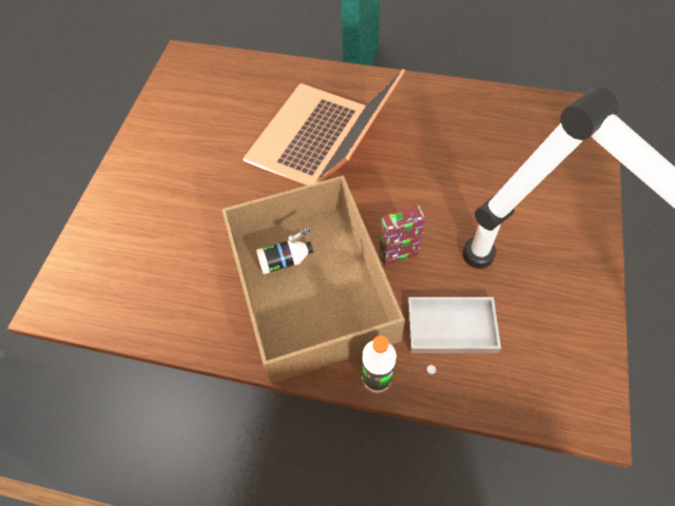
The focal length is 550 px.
**Question:** What's the camera's distance to the bottle at [283, 255]? Answer in metres. Digits only.
**Answer:** 1.29

**Question:** Distance from camera to the spot at pixel [444, 465] minus distance to the box at [401, 235]: what is it? Answer in metres. Digits only.
**Answer:** 0.66

**Question:** Tell me the distance between the camera and the tray at [452, 325]. Answer in metres. Digits only.
**Answer:** 1.25

**Question:** When you look at this picture and think about how far things are from the camera, which would you say is nearer, the spot at pixel [396, 240] or the spot at pixel [271, 169]?
**Answer:** spot at pixel [396, 240]

**Question:** Does the camera see the spot at pixel [317, 414] at a greater distance than the laptop at [314, 134]? Reply YES or NO.
**Answer:** YES.

**Question:** Compute the depth of the spot at pixel [199, 259] in camera coordinates. Answer in metres. Digits only.
**Answer:** 1.36

